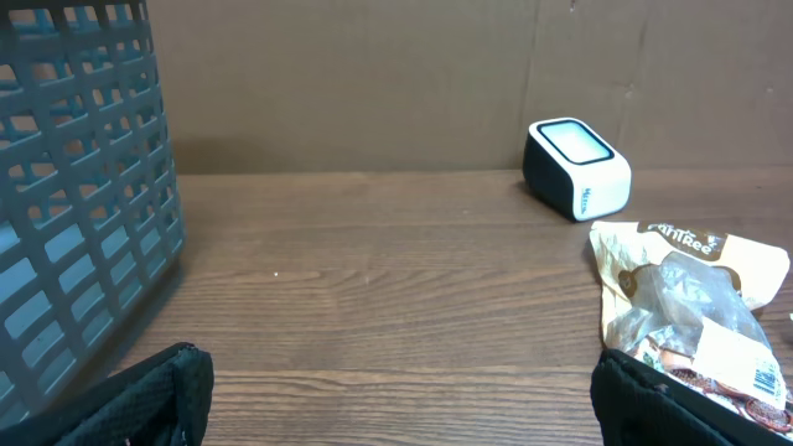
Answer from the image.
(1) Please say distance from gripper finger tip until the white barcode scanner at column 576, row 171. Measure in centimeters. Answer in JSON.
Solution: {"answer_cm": 43}
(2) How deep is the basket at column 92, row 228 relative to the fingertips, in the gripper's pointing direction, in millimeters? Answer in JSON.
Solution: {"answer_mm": 157}
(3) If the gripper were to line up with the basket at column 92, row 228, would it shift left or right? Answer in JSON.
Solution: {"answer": "left"}
